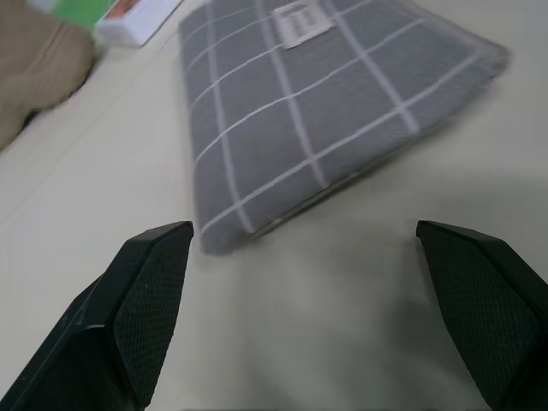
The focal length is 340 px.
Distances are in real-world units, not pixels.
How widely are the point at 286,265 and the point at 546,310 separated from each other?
70 millimetres

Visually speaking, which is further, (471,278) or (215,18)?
(215,18)

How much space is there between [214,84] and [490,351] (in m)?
0.161

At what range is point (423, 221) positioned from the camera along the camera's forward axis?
3.87 inches

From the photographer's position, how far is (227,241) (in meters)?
0.128

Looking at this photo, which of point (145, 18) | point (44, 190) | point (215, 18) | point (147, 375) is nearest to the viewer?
point (147, 375)

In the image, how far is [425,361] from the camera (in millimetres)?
82

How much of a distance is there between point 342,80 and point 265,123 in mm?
34

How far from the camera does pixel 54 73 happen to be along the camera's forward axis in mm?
360

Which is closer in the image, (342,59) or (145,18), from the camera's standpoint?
(342,59)

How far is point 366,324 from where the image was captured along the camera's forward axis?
0.093 m

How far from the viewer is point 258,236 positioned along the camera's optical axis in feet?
0.418

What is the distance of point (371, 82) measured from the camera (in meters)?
0.120

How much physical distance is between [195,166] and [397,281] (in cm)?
10.2

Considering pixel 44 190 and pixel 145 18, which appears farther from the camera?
pixel 145 18

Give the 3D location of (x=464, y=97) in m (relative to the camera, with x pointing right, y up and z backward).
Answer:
(0.059, 0.034, -0.103)

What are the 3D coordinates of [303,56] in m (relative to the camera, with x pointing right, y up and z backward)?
(0.014, 0.067, -0.150)

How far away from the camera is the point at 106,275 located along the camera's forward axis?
2.63 inches

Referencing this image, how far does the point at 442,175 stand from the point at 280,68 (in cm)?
9.1

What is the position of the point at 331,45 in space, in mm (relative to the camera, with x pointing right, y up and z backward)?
(25, 69, -143)

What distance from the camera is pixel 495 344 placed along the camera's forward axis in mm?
67

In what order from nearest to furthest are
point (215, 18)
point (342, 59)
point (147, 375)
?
point (147, 375) < point (342, 59) < point (215, 18)

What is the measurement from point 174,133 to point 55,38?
0.264m
